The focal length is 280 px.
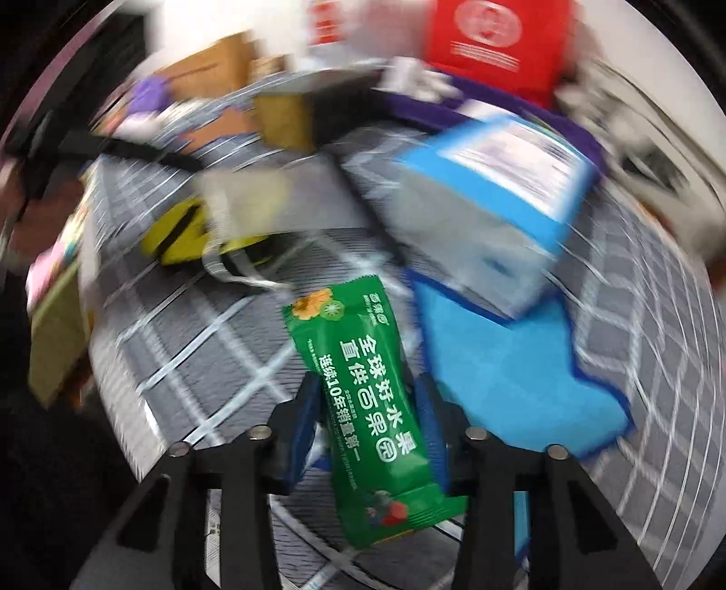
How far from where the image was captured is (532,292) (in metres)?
0.120

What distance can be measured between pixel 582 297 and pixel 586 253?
5.1 centimetres

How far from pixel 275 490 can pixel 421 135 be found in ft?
1.004

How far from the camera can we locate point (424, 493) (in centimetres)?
8.3

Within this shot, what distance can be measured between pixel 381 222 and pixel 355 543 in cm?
17.4

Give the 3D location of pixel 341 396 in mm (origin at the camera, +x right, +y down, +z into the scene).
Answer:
(-11, 34, 106)

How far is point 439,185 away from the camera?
11.5 cm

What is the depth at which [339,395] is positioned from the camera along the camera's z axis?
0.106 m

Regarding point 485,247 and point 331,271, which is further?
point 331,271

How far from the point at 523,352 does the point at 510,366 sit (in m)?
0.012

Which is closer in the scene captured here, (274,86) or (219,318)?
(219,318)

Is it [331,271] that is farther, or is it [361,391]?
[331,271]

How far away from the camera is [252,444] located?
0.068 m

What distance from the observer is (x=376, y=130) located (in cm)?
25.1

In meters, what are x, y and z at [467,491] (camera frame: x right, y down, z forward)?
(0.027, 0.050, 0.061)

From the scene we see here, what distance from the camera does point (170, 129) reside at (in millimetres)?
298

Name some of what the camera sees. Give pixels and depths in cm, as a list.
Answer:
- green snack packet [370,400]: 10.4 cm

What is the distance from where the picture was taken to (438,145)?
129mm
